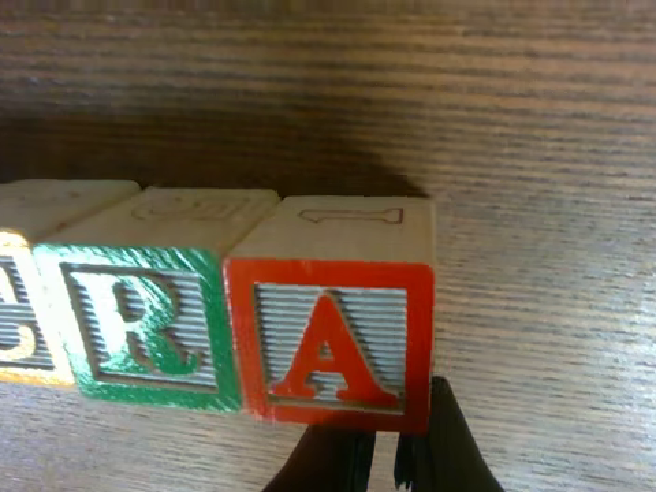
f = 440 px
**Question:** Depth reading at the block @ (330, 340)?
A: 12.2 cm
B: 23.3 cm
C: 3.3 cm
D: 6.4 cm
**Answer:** D: 6.4 cm

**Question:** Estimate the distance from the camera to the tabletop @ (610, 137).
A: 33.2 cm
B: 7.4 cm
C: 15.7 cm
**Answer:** B: 7.4 cm

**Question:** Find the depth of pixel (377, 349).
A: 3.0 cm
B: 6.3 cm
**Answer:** B: 6.3 cm

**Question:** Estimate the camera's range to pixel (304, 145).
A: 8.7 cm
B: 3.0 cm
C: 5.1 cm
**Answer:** A: 8.7 cm

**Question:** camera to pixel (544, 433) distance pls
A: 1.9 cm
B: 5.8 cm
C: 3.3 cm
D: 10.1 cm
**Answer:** D: 10.1 cm

